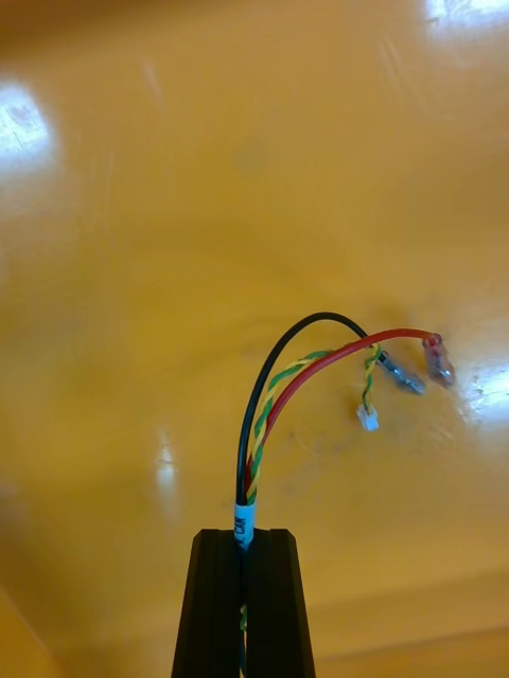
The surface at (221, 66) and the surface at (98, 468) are 13 cm apart.
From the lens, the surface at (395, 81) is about 10 cm away.
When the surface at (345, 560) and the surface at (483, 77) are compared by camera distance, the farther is the surface at (345, 560).
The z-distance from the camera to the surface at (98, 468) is 14 cm.
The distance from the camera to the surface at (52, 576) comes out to 17 cm.
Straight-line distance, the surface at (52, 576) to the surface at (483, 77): 22 cm.
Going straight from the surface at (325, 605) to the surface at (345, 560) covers 3 cm.
